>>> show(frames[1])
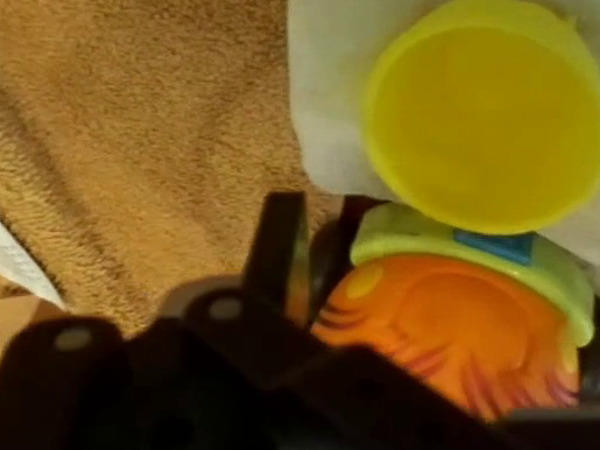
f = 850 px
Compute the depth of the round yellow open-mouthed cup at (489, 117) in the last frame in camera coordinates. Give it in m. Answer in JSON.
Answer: {"value_m": 0.204}
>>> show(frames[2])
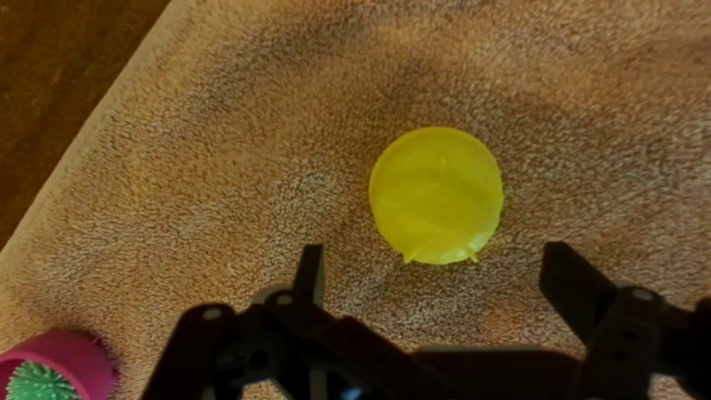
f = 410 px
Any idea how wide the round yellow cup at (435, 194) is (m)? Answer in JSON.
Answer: {"value_m": 0.059}
